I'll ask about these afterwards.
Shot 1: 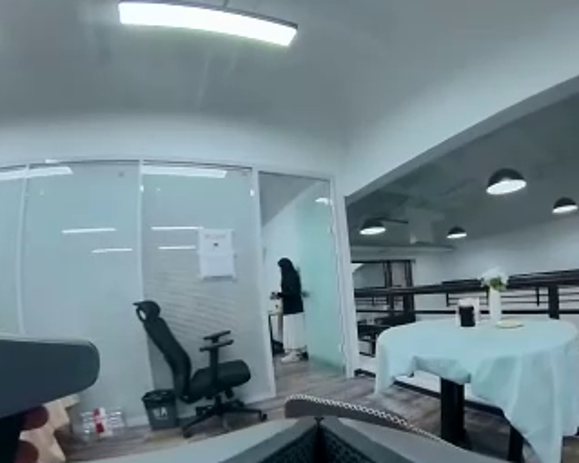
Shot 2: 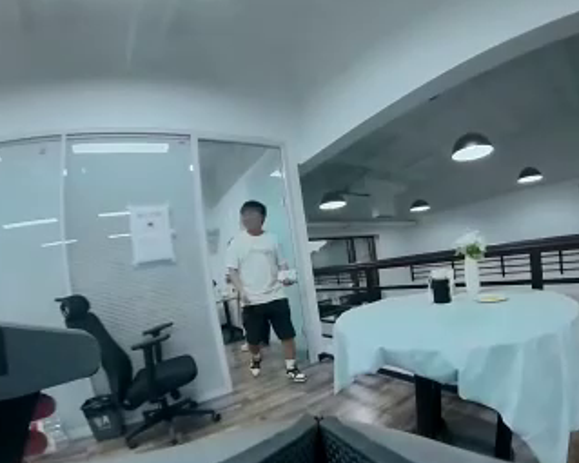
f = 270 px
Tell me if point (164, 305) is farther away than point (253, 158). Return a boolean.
false
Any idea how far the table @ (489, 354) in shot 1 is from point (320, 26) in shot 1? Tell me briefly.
Just about 9.7 ft.
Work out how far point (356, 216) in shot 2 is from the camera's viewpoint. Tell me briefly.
17.7 ft from the camera.
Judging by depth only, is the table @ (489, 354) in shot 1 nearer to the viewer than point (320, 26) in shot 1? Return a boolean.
true
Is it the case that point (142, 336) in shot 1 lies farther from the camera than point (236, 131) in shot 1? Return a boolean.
false
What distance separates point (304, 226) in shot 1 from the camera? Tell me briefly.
Somewhere near 12.3 ft.
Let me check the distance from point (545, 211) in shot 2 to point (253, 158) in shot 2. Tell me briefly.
That's roughly 18.2 ft.
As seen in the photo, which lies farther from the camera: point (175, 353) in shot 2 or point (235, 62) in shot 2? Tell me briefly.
Point (235, 62) in shot 2 is further.
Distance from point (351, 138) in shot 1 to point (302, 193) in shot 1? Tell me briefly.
Around 2.9 ft.
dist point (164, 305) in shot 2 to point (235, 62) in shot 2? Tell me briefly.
About 8.2 ft, straight-line.
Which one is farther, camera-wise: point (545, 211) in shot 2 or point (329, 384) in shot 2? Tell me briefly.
Point (545, 211) in shot 2 is further away.
